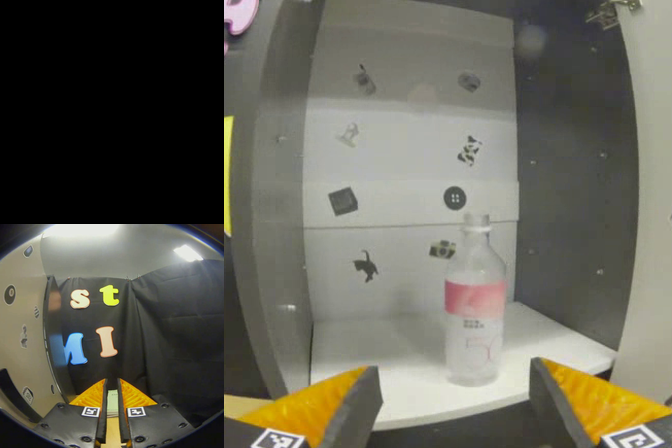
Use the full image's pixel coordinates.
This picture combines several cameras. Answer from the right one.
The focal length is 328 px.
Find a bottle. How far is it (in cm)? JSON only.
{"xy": [474, 304], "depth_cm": 30.6}
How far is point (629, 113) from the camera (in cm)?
33.7
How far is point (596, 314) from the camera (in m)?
0.397
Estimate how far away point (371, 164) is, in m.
0.503
